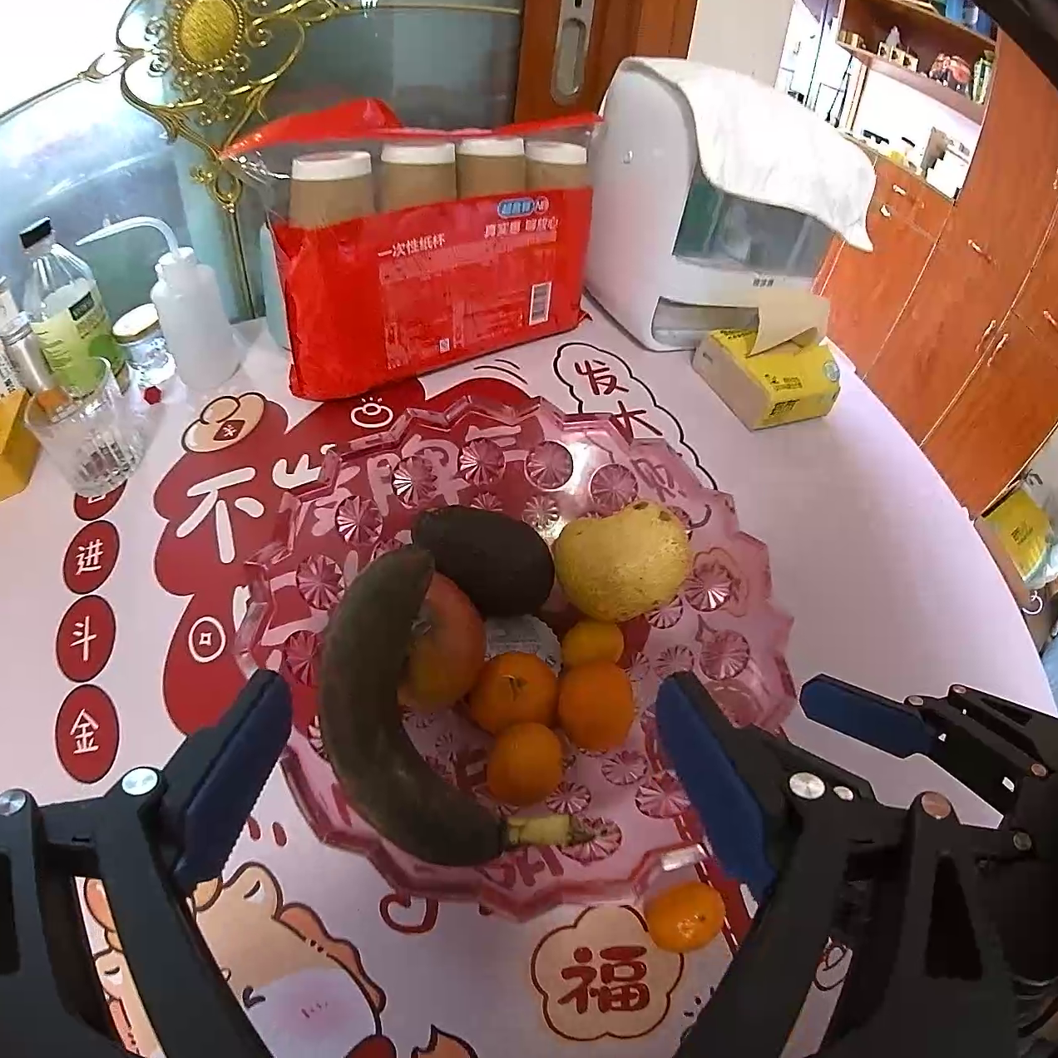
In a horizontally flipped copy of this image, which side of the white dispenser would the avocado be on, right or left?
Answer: right
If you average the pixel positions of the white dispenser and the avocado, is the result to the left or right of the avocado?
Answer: right
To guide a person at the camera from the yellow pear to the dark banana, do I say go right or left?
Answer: left
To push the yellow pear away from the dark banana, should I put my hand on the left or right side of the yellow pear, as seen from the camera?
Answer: left
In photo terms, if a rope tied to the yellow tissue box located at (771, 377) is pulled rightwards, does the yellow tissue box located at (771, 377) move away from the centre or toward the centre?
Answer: away from the centre
